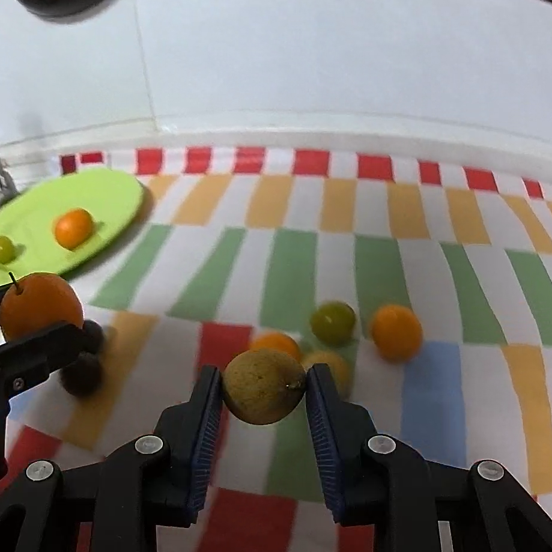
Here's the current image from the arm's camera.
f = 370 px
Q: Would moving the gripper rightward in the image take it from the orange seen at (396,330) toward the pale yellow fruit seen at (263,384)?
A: no
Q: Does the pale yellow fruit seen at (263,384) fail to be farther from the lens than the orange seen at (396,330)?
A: yes
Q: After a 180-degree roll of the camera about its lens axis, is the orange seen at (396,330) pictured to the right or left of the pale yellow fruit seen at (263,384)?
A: left
